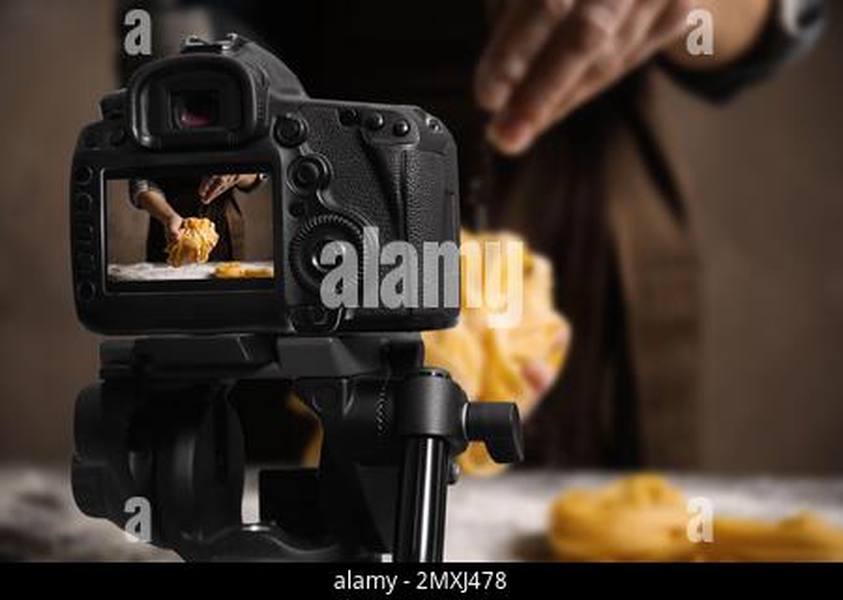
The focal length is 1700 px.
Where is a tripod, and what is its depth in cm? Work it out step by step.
Position in the image: (302, 510)
Edge pixels: (77, 439), (519, 454)
Span in pixels = √((519 − 77)² + (454 − 439)²) = 442 px
Physical span ≈ 18.2 cm
Depth = focal length × physical span / span in pixels = 1700 × 18.2 / 442 = 70.0 cm
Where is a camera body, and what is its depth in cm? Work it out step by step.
Position in the image: (306, 182)
Edge pixels: (73, 175), (456, 216)
Span in pixels = √((456 − 73)² + (216 − 175)²) = 385 px
Physical span ≈ 15.0 cm
Depth = focal length × physical span / span in pixels = 1700 × 15.0 / 385 = 66.2 cm
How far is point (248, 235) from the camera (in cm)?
65.2
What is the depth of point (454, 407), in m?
0.676
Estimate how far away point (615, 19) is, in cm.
82.7
